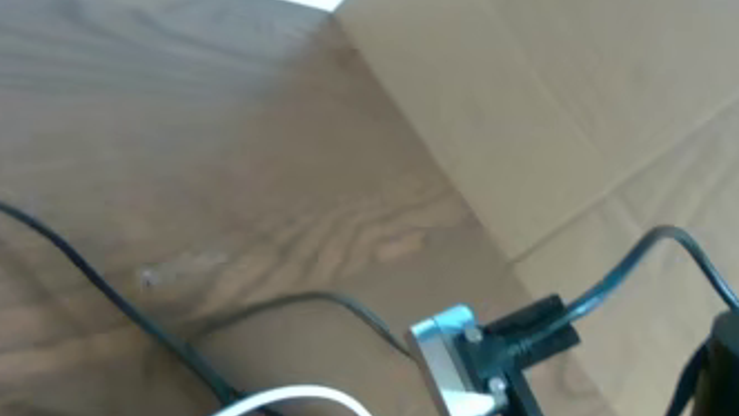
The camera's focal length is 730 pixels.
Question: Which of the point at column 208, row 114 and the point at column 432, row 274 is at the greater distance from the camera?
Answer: point at column 432, row 274

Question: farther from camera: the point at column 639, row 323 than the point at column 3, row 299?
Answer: Yes.

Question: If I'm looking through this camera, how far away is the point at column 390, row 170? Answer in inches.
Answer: 32.1

